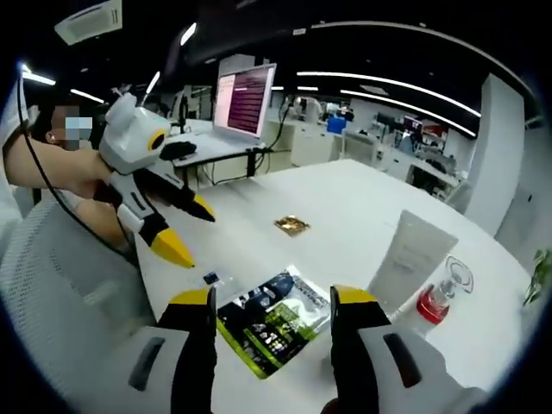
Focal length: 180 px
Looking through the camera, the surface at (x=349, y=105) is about 179.1 inches away.
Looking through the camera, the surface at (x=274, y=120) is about 132.8 inches away.
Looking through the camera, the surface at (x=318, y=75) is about 167.7 inches away.
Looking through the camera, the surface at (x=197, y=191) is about 20.6 inches away.
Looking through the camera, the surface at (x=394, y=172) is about 74.4 inches away.
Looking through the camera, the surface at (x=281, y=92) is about 182.3 inches away.
